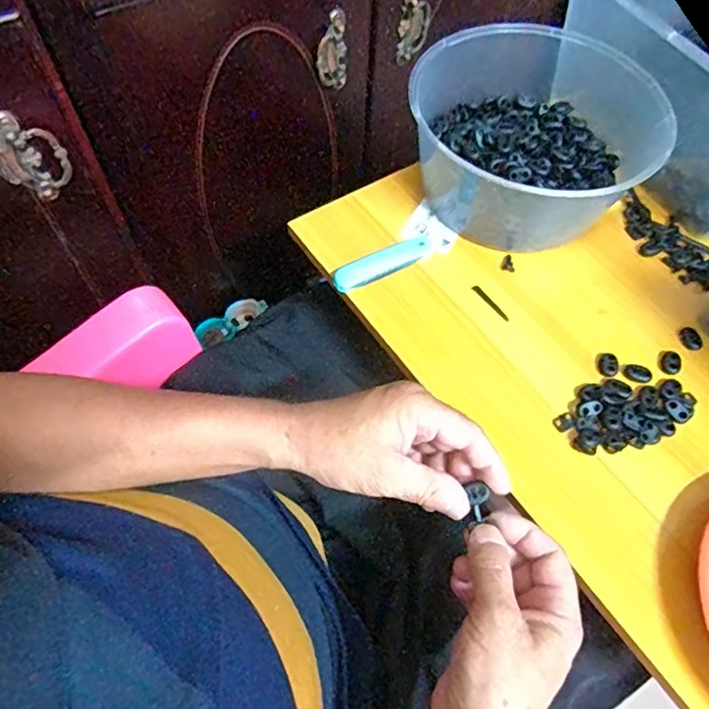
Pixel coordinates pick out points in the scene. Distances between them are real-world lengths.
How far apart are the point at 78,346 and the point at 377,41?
0.48 m

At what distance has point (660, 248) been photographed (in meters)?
0.53

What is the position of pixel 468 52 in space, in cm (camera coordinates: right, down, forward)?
(11.0, -29.2, 53.9)

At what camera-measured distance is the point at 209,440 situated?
0.35m

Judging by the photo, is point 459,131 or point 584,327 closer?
point 584,327

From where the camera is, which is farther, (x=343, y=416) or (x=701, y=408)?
(x=701, y=408)

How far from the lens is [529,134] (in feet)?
1.82

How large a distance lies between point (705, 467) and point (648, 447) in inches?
1.70

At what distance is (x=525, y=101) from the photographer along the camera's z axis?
1.953 feet

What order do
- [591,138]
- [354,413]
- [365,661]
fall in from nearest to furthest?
[354,413] < [365,661] < [591,138]

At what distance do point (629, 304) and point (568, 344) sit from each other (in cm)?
7.6

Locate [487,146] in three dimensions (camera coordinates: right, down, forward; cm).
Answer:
(12.8, -19.9, 53.4)

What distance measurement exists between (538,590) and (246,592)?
0.17m

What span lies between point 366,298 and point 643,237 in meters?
0.28

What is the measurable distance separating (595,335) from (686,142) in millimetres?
228

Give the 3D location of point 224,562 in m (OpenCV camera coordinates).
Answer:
(-0.074, 0.119, 0.318)

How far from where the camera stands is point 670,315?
495 millimetres

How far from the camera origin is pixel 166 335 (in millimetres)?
484

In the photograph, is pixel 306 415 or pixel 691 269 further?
pixel 691 269

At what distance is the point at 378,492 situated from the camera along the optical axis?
34.0cm

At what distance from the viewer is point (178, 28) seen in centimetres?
50.9

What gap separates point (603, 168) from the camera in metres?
0.54

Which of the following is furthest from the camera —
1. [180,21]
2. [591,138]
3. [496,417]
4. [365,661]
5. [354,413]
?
[591,138]
